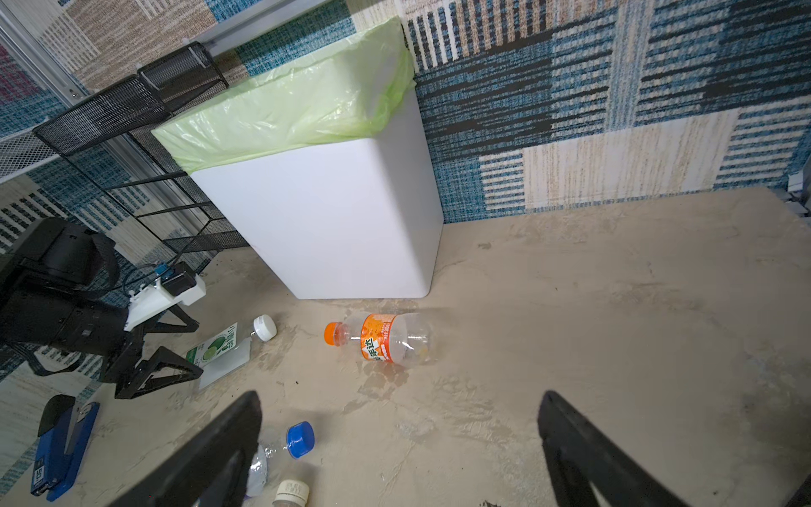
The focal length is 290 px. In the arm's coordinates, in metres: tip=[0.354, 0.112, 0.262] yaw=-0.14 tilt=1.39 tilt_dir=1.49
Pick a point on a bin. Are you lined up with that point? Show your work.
Bin: at (302, 150)
Where the gripper would land, going straight down: below the image
Gap right in the image ≈ -0.099 m
Gap up in the image ≈ 0.262 m
Image right, in the arm's axes = (cos(yaw), sin(yaw)) = (cos(-0.14), sin(-0.14)) = (0.990, -0.140)
Image up, in the arm's axes = (-sin(yaw), cos(yaw)) = (0.140, 0.990)
Move = gap right × image right + gap up × image up = -0.099 × (0.990, -0.140) + 0.262 × (0.140, 0.990) = (-0.061, 0.273) m
Goal = tip + move = (0.354, 0.112) + (-0.061, 0.273) = (0.293, 0.385) m
Distance to move = √((-0.061)² + 0.273²) = 0.280 m
Lined up (within 0.02 m)? 0.280 ≥ 0.02, so no
